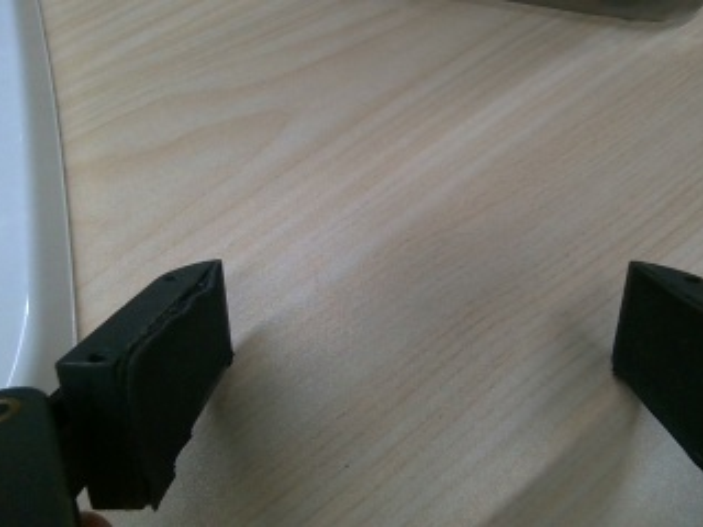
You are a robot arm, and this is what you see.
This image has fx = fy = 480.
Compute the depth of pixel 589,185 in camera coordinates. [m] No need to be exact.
around 0.12 metres

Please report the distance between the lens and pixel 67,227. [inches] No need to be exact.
around 5 inches

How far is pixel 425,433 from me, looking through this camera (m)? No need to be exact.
around 0.10 metres

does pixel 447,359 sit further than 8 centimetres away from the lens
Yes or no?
yes

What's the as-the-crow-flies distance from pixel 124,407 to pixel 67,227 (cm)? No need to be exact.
around 8 centimetres

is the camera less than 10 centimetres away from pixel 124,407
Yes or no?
yes

